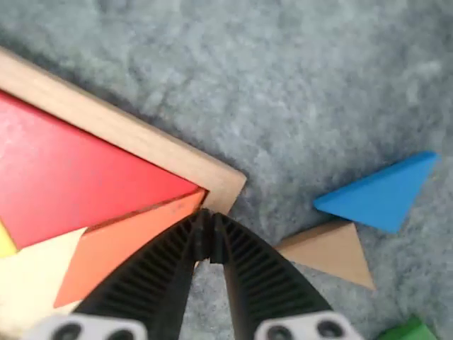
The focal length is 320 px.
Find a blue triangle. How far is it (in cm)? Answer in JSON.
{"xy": [382, 195], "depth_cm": 12.3}
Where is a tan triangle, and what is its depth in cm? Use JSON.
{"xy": [329, 248], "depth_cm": 13.0}
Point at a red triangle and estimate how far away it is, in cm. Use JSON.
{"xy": [71, 177], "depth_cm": 11.4}
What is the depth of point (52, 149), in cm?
11.0
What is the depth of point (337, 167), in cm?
12.8
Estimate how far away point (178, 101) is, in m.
0.117
